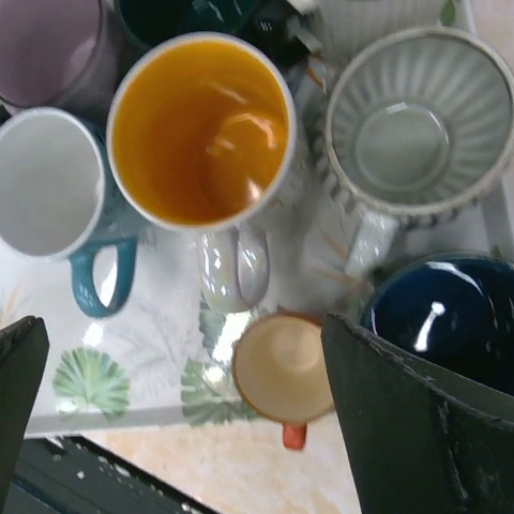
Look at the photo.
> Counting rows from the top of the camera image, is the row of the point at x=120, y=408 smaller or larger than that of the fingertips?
Larger
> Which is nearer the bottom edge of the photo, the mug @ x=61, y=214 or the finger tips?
The finger tips
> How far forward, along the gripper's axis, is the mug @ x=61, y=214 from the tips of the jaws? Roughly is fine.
0.12 m
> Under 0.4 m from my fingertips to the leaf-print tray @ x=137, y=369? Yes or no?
Yes
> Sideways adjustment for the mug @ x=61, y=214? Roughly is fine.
0.08 m to the left
